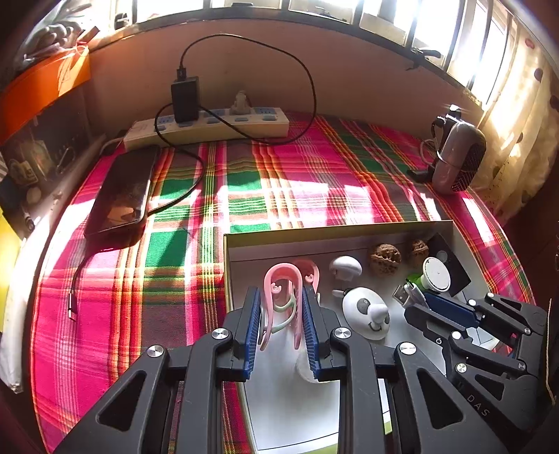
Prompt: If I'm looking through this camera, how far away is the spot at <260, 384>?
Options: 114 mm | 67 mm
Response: 114 mm

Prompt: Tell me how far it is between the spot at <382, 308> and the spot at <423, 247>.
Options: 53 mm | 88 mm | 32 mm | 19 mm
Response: 88 mm

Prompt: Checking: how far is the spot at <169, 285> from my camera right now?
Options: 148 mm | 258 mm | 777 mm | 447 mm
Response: 148 mm

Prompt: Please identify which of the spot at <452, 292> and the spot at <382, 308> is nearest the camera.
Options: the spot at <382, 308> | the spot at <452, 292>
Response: the spot at <382, 308>

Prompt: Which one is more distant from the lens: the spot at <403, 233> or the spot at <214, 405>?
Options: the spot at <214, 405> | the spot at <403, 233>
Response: the spot at <403, 233>

